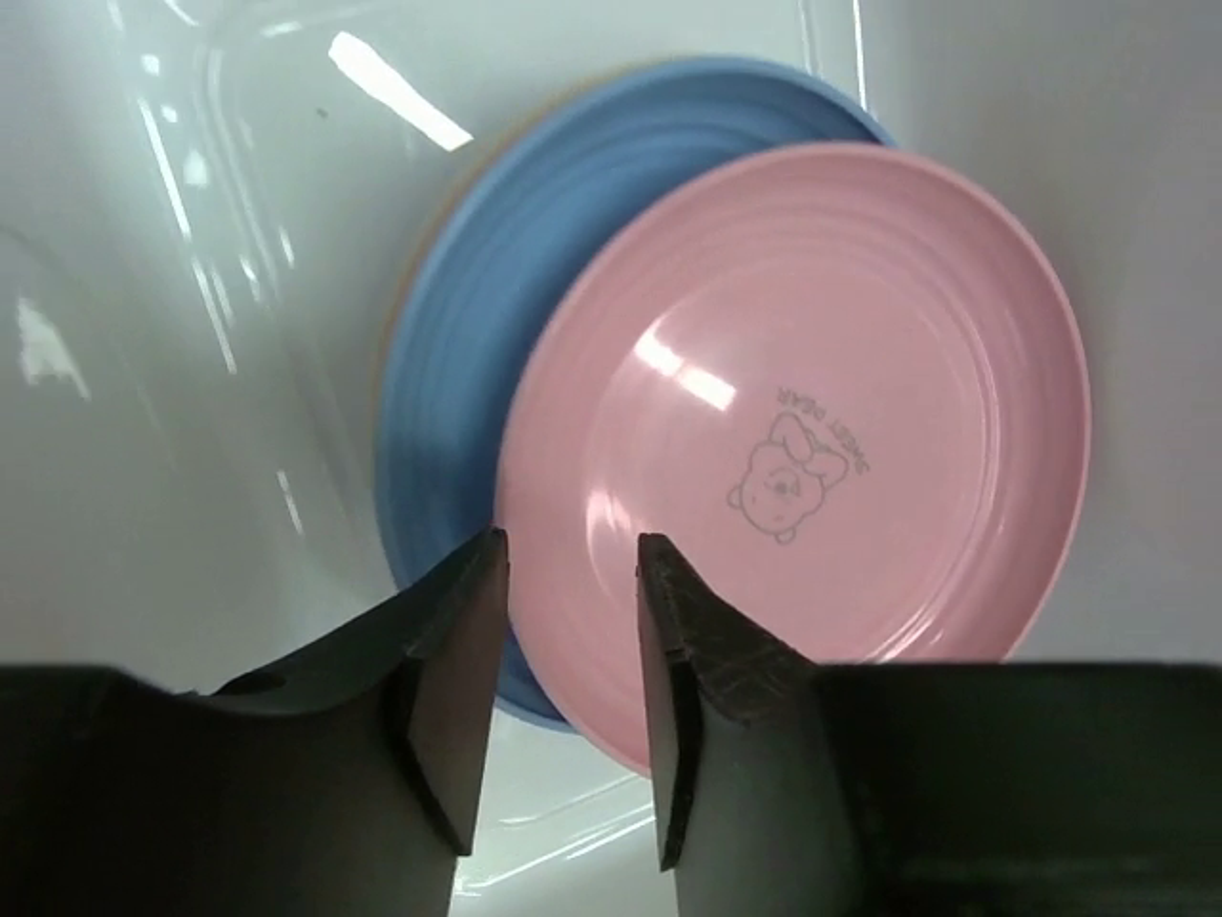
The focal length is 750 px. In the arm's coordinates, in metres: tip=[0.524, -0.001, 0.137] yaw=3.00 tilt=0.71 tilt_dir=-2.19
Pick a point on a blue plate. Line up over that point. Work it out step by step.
Blue plate: at (659, 125)
Where the gripper would land: (506, 484)
Error right in the picture ≈ 0.043 m
Error up in the picture ≈ 0.089 m
Picture right, in the arm's axes = (cos(yaw), sin(yaw)) = (cos(3.00), sin(3.00)) = (-0.990, 0.141)
Picture up, in the arm's axes = (-sin(yaw), cos(yaw)) = (-0.141, -0.990)
Move = error right * picture right + error up * picture up = 0.043 * (-0.990, 0.141) + 0.089 * (-0.141, -0.990) = (-0.055, -0.082) m
Target = tip + move = (0.524, -0.001) + (-0.055, -0.082) = (0.469, -0.083) m
Distance to move = sqrt((-0.055)^2 + (-0.082)^2) = 0.099 m
Lined up before the move (within 0.02 m)? 0.099 >= 0.02, so no
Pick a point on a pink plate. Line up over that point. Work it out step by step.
Pink plate: at (812, 373)
Where the gripper would land: (506, 484)
Error right in the picture ≈ 0.097 m
Error up in the picture ≈ 0.023 m
Picture right, in the arm's axes = (cos(yaw), sin(yaw)) = (cos(3.00), sin(3.00)) = (-0.990, 0.141)
Picture up, in the arm's axes = (-sin(yaw), cos(yaw)) = (-0.141, -0.990)
Move = error right * picture right + error up * picture up = 0.097 * (-0.990, 0.141) + 0.023 * (-0.141, -0.990) = (-0.099, -0.009) m
Target = tip + move = (0.524, -0.001) + (-0.099, -0.009) = (0.425, -0.010) m
Distance to move = sqrt((-0.099)^2 + (-0.009)^2) = 0.099 m
Lined up before the move (within 0.02 m)? 0.099 >= 0.02, so no
